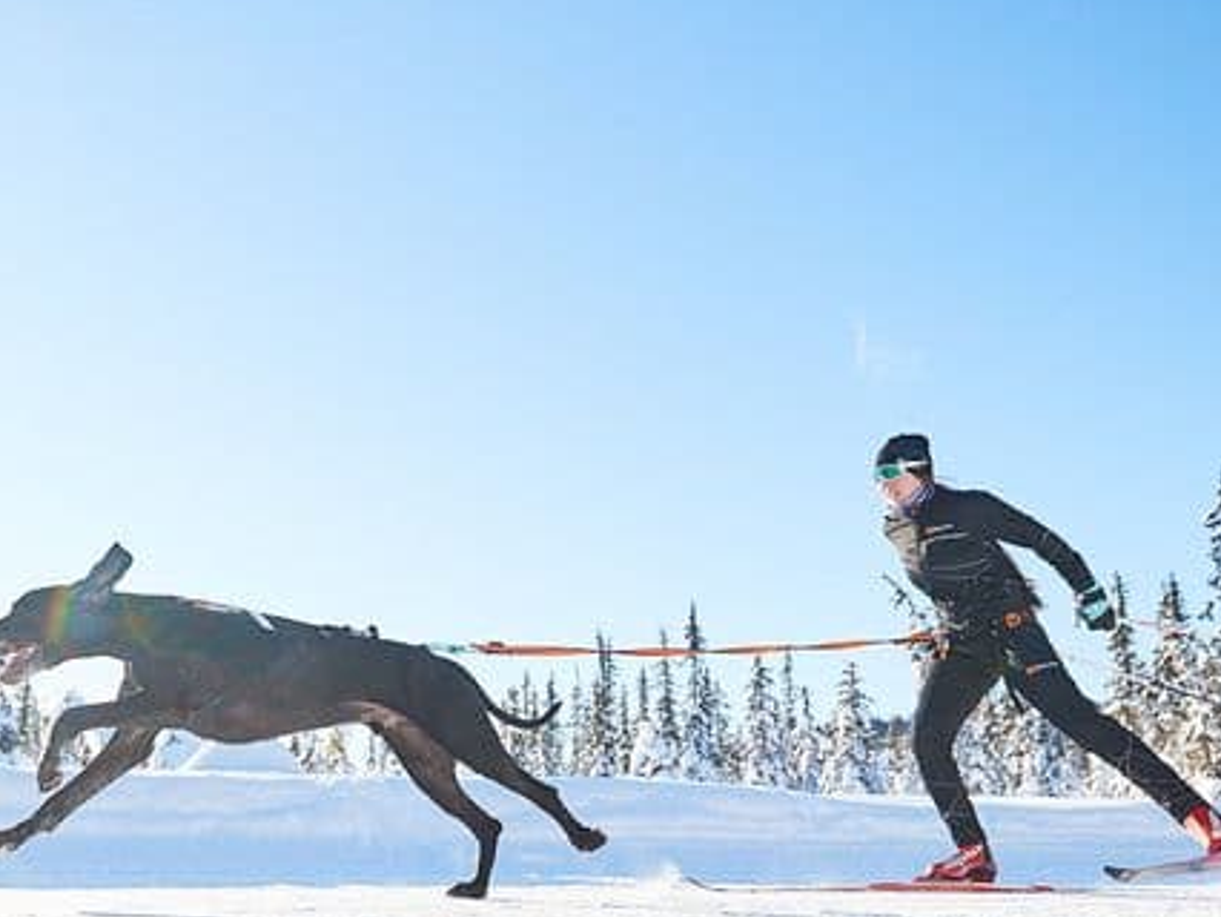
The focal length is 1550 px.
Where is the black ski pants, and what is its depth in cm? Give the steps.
Position in the image: (1041, 694)
Opposite edges: (918, 686), (1202, 795)
Span in the image = √((1202 − 918)² + (795 − 686)²) = 304 px
True span ≈ 97.0 cm
Depth = focal length × true span ÷ span in the image = 1550 × 97.0 ÷ 304 = 494.6 cm
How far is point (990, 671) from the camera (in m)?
5.006
